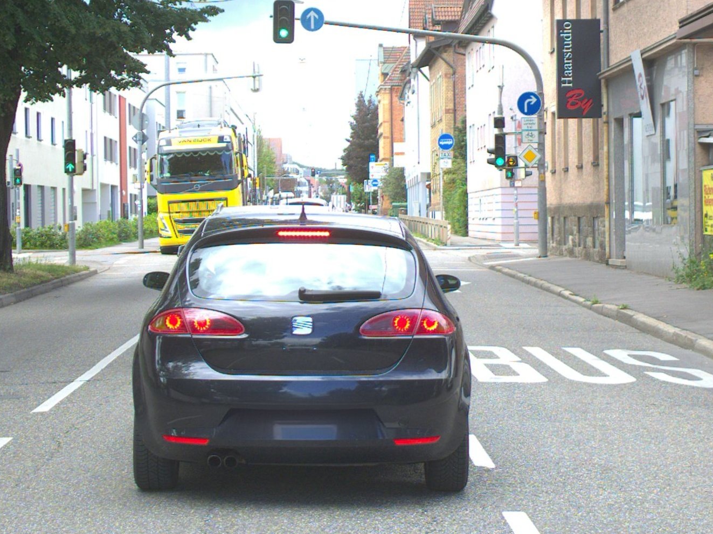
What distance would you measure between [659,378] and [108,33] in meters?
18.0

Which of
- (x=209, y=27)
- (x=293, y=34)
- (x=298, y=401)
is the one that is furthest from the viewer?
(x=293, y=34)

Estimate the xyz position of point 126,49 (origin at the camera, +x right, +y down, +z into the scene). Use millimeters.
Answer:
(-4294, -4043, 34500)

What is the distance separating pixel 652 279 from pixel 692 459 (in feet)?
68.2

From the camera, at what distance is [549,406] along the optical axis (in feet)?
46.3

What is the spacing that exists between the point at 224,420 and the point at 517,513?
1547 mm

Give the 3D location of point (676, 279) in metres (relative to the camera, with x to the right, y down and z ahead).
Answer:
(5.42, 0.21, 31.31)

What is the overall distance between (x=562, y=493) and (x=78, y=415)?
16.0 feet

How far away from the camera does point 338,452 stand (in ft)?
29.0

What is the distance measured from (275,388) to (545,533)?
4.75 ft

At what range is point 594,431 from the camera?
12.6m

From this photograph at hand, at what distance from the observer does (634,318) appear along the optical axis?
24216 millimetres

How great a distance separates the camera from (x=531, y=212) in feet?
197

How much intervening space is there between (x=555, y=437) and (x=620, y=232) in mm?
25952

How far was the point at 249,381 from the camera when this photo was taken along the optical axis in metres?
8.89

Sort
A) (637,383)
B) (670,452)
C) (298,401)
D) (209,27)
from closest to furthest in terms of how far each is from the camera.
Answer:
(298,401) → (670,452) → (637,383) → (209,27)

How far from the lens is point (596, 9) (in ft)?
137

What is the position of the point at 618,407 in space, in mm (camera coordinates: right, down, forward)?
(2000, 1067, 14131)

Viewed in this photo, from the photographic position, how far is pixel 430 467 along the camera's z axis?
8934 mm

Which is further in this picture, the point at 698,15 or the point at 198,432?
the point at 698,15

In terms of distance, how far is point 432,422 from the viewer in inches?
353

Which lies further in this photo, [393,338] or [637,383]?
[637,383]

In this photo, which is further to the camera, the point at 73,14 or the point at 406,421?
the point at 73,14
